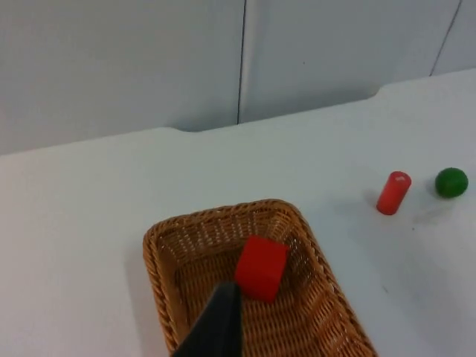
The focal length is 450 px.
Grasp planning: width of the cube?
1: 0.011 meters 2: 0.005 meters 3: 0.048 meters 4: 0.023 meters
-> 3
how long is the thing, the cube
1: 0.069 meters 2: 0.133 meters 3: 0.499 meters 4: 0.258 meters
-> 1
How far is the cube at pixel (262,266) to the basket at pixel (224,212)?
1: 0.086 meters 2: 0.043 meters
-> 1
